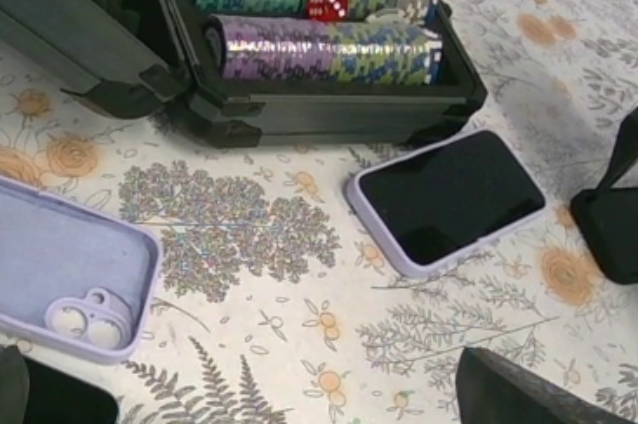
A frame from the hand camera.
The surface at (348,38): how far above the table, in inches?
Around 2.7 inches.
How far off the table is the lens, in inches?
Around 12.8 inches.
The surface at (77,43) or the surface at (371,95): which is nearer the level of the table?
The surface at (371,95).
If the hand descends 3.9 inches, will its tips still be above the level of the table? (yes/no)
Yes.
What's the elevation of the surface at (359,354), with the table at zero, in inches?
Around 0.0 inches.
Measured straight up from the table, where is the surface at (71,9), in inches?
Around 4.2 inches.
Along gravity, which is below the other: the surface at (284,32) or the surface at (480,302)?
The surface at (480,302).
